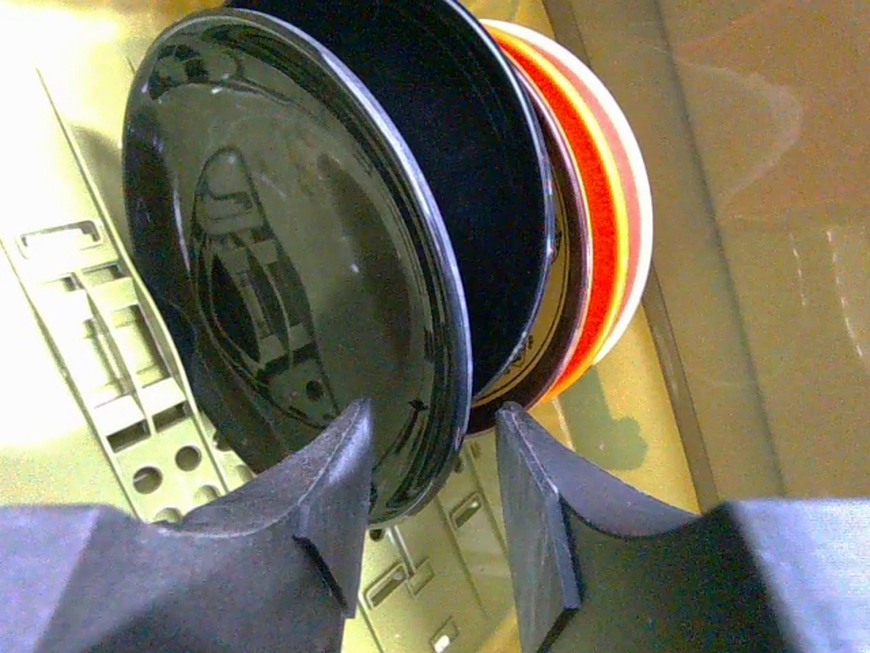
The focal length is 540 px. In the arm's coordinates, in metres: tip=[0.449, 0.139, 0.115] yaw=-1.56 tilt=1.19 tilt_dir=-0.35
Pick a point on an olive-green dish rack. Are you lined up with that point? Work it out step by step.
Olive-green dish rack: at (82, 313)
Going straight down, the gripper lands at: (267, 421)
Error right in the picture ~ -0.073 m
Error up in the picture ~ 0.036 m
Picture right, in the arm's axes = (cos(yaw), sin(yaw)) = (cos(-1.56), sin(-1.56)) = (0.011, -1.000)
Picture up, in the arm's axes = (-sin(yaw), cos(yaw)) = (1.000, 0.011)
Move = error right * picture right + error up * picture up = -0.073 * (0.011, -1.000) + 0.036 * (1.000, 0.011) = (0.035, 0.073) m
New position = tip + move = (0.449, 0.139) + (0.035, 0.073) = (0.484, 0.212) m
Distance to move = sqrt(0.035**2 + 0.073**2) = 0.081 m
Lined up (within 0.02 m)? 0.081 >= 0.02, so no
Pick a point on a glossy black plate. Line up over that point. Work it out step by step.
Glossy black plate: at (301, 260)
Going straight down, the gripper lands at: (267, 421)
Error right in the picture ~ -0.036 m (measured in the arm's xy plane; from this camera angle, the point appears right of the landing spot)
Error up in the picture ~ 0.040 m
Picture right, in the arm's axes = (cos(yaw), sin(yaw)) = (cos(-1.56), sin(-1.56)) = (0.011, -1.000)
Picture up, in the arm's axes = (-sin(yaw), cos(yaw)) = (1.000, 0.011)
Move = error right * picture right + error up * picture up = -0.036 * (0.011, -1.000) + 0.040 * (1.000, 0.011) = (0.040, 0.036) m
New position = tip + move = (0.449, 0.139) + (0.040, 0.036) = (0.489, 0.175) m
Distance to move = sqrt(0.040**2 + 0.036**2) = 0.054 m
Lined up to begin with (within 0.02 m)? 0.054 >= 0.02, so no
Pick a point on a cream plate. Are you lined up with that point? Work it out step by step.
Cream plate: at (638, 204)
Going straight down, the gripper lands at: (267, 421)
Error right in the picture ~ 0.054 m
Error up in the picture ~ 0.065 m
Picture right, in the arm's axes = (cos(yaw), sin(yaw)) = (cos(-1.56), sin(-1.56)) = (0.011, -1.000)
Picture up, in the arm's axes = (-sin(yaw), cos(yaw)) = (1.000, 0.011)
Move = error right * picture right + error up * picture up = 0.054 * (0.011, -1.000) + 0.065 * (1.000, 0.011) = (0.066, -0.053) m
New position = tip + move = (0.449, 0.139) + (0.066, -0.053) = (0.515, 0.086) m
Distance to move = sqrt(0.066**2 + (-0.053)**2) = 0.085 m
Lined up (within 0.02 m)? 0.085 >= 0.02, so no
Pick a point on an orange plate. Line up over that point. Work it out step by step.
Orange plate: at (598, 231)
Going straight down, the gripper lands at: (267, 421)
Error right in the picture ~ 0.043 m
Error up in the picture ~ 0.056 m
Picture right, in the arm's axes = (cos(yaw), sin(yaw)) = (cos(-1.56), sin(-1.56)) = (0.011, -1.000)
Picture up, in the arm's axes = (-sin(yaw), cos(yaw)) = (1.000, 0.011)
Move = error right * picture right + error up * picture up = 0.043 * (0.011, -1.000) + 0.056 * (1.000, 0.011) = (0.056, -0.042) m
New position = tip + move = (0.449, 0.139) + (0.056, -0.042) = (0.505, 0.097) m
Distance to move = sqrt(0.056**2 + (-0.042)**2) = 0.070 m
Lined up to begin with (within 0.02 m)? 0.070 >= 0.02, so no
